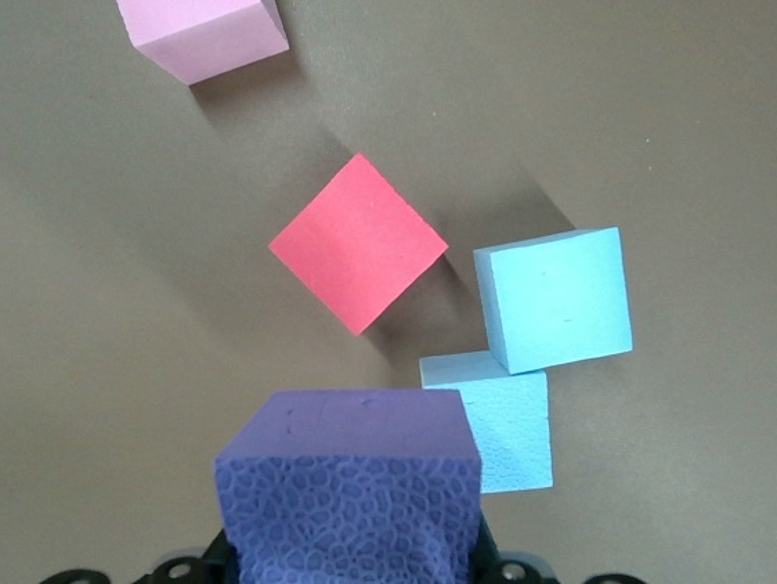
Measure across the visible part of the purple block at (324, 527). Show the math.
Physical size ≈ 6.0 cm
Opposite edges: (224, 527), (477, 527)
Size in the image = 477 - 224 = 253 px
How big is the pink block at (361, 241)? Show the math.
Physical size ≈ 5.9 cm
Opposite edges: (313, 290), (403, 200)
Size in the image = √((403 - 313)² + (290 - 200)²) = 127 px
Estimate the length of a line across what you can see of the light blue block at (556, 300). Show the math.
Physical size ≈ 6.0 cm
Opposite edges: (545, 237), (567, 361)
Size in the image = √((567 - 545)² + (361 - 237)²) = 126 px
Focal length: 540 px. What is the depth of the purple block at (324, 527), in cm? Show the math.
Depth = focal length · physical size / size in the image = 540 · 6.0 / 253 = 12.8 cm
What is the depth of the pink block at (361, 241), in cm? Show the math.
Depth = focal length · physical size / size in the image = 540 · 5.9 / 127 = 25.1 cm
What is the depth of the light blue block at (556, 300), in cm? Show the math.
Depth = focal length · physical size / size in the image = 540 · 6.0 / 126 = 25.7 cm
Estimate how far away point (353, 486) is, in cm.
12.4
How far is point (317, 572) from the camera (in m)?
0.128
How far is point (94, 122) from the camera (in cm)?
30.0
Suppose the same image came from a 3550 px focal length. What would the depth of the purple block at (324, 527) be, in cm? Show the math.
Depth = focal length · physical size / size in the image = 3550 · 6.0 / 253 = 84.2 cm
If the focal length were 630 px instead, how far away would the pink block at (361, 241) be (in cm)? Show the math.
Depth = focal length · physical size / size in the image = 630 · 5.9 / 127 = 29.3 cm
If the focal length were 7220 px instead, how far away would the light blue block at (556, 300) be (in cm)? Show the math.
Depth = focal length · physical size / size in the image = 7220 · 6.0 / 126 = 343.8 cm
